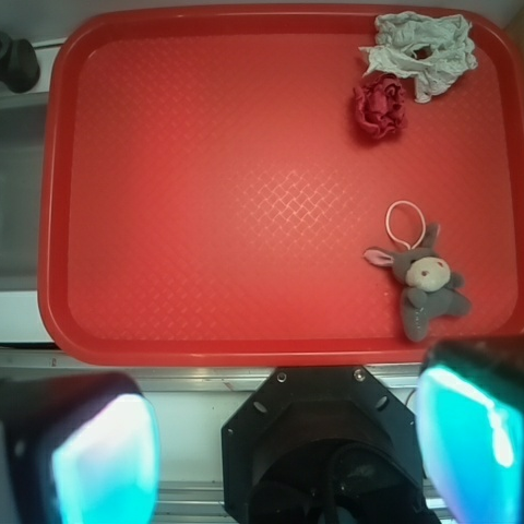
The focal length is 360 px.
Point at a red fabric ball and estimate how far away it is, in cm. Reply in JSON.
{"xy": [381, 109], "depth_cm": 25.8}
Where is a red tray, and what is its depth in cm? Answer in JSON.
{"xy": [231, 197], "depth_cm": 29.5}
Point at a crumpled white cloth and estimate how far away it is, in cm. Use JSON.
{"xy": [423, 49], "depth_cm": 28.5}
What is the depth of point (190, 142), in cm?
29.8
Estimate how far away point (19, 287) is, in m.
0.289
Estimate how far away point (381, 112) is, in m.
0.259
